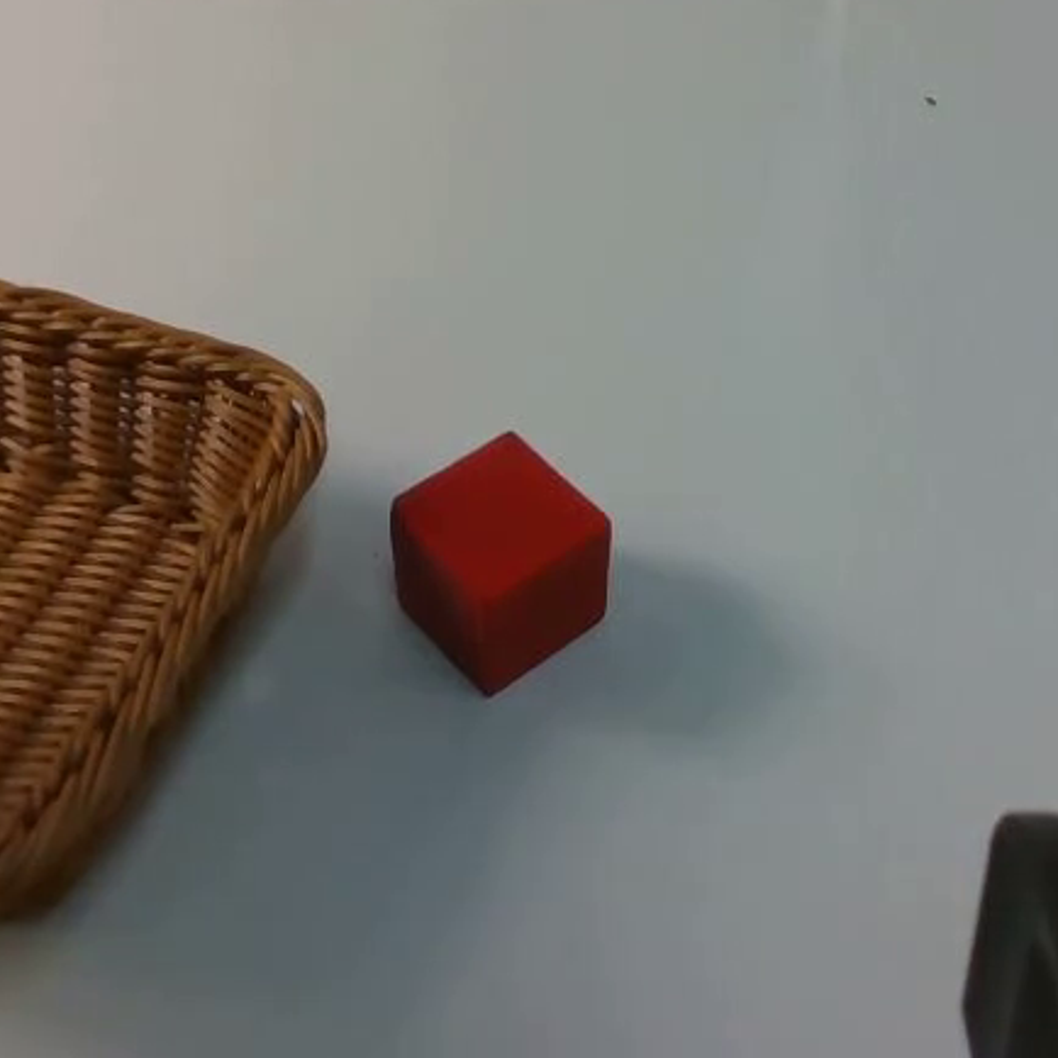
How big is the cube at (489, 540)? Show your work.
Actual size ≈ 7.0 cm
Edges: (441, 471), (564, 647)
Size in the image = √((564 - 441)² + (647 - 471)²) = 215 px
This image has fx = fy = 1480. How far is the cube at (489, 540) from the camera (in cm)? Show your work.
Distance from the camera = focal length · actual size / size in the image = 1480 · 7.0 / 215 = 48.2 cm
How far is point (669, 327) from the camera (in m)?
0.585
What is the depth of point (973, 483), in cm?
53.0
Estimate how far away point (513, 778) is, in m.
0.450
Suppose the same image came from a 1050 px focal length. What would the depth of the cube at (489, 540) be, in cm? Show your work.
Distance from the camera = focal length · actual size / size in the image = 1050 · 7.0 / 215 = 34.2 cm
